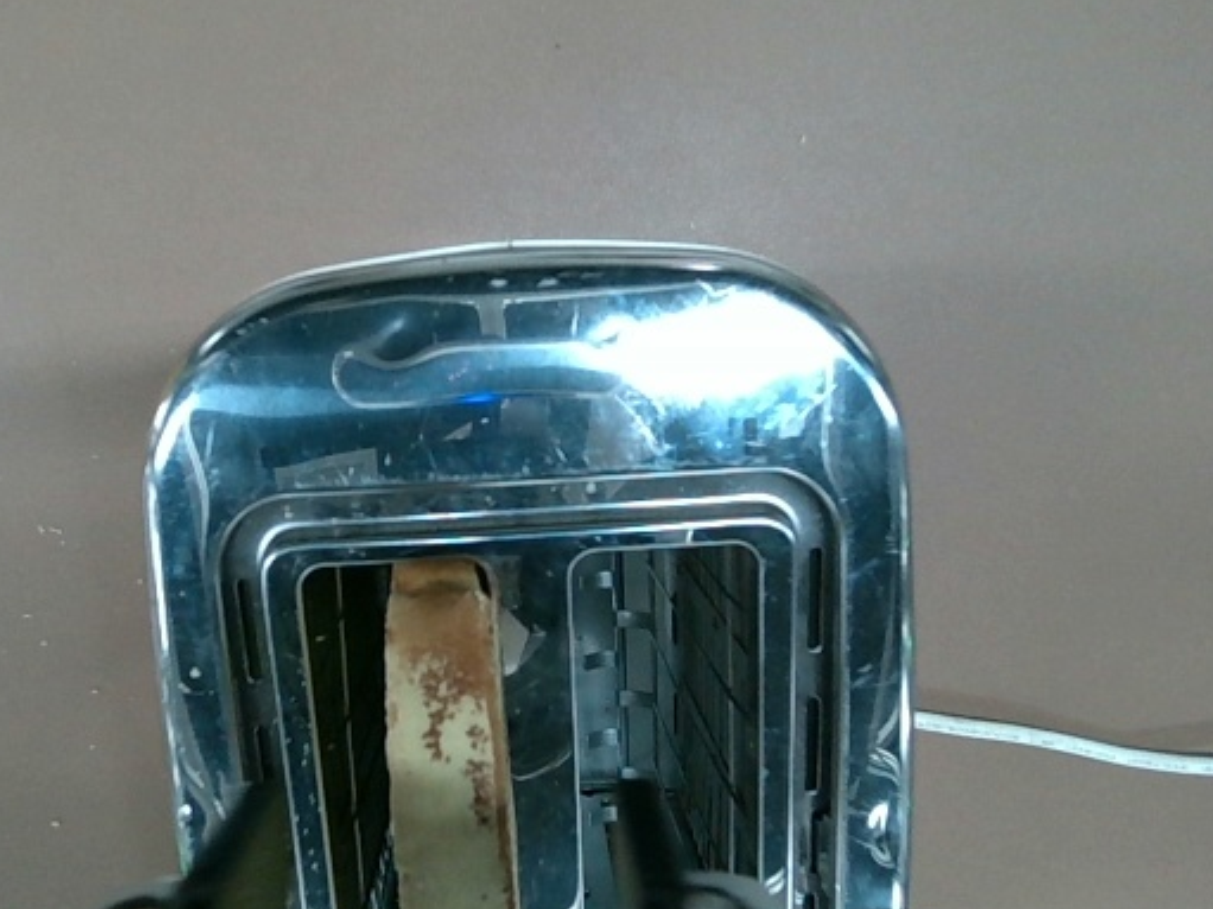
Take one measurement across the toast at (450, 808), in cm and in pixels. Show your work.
Real size ≈ 2.0 cm
Opposite edges: (390, 813), (511, 803)
Apparent size = √((511 − 390)² + (813 − 803)²) = 121 px
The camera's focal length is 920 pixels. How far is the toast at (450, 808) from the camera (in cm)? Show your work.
Distance = focal length × real size ÷ apparent size = 920 × 2.0 ÷ 121 = 15.2 cm
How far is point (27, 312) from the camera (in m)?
0.339
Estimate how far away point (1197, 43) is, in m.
0.321
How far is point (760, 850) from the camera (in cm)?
19.7
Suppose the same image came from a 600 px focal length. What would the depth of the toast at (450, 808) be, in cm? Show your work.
Distance = focal length × real size ÷ apparent size = 600 × 2.0 ÷ 121 = 9.9 cm
